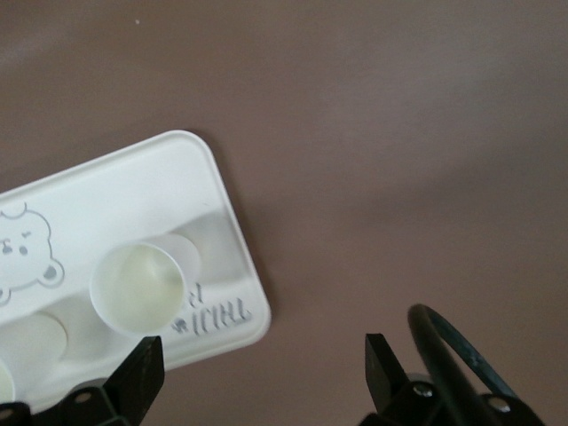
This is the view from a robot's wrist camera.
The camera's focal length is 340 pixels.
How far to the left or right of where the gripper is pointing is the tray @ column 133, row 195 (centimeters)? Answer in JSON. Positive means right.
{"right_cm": -13.8}
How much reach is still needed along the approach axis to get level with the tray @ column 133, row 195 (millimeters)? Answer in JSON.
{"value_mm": 182}
